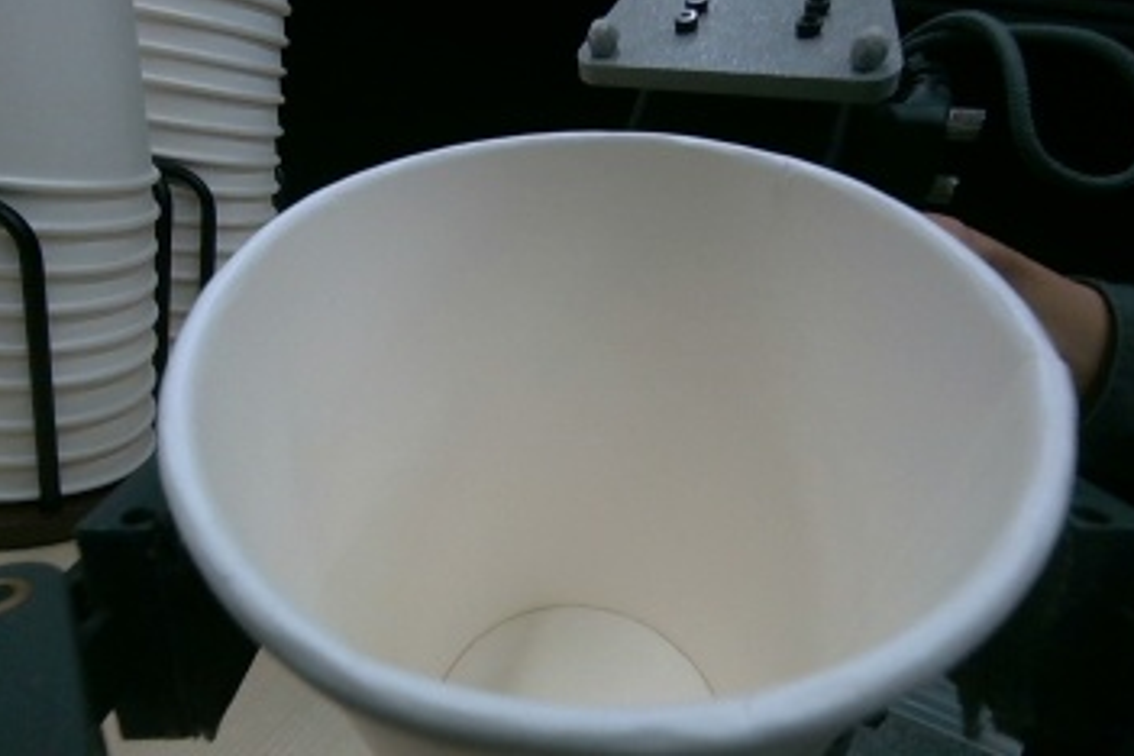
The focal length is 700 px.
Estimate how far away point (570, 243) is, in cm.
10.9
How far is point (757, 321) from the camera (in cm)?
10.1
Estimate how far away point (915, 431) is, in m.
0.079
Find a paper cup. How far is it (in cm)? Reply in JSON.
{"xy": [621, 450], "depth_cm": 12.3}
